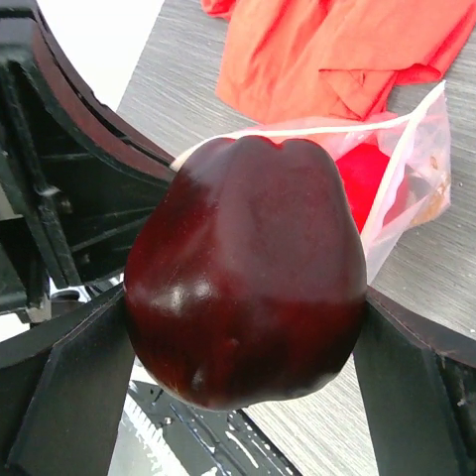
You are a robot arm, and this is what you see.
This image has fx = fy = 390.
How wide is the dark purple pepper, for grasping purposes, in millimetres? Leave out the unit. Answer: 69
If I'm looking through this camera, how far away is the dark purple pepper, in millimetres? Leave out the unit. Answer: 101
